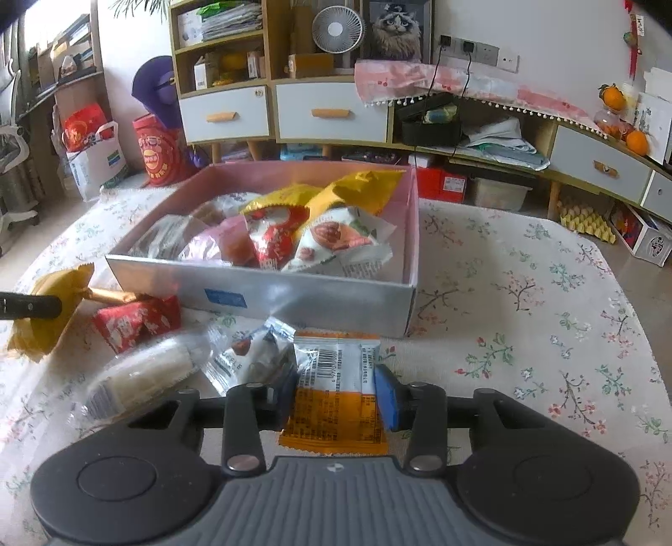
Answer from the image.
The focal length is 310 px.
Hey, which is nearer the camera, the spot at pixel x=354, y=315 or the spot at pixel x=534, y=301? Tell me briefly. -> It's the spot at pixel x=354, y=315.
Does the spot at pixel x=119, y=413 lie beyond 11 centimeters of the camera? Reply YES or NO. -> YES
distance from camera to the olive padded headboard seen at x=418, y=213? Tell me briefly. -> I don't see the olive padded headboard anywhere in the frame.
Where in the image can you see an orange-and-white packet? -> x=336, y=378
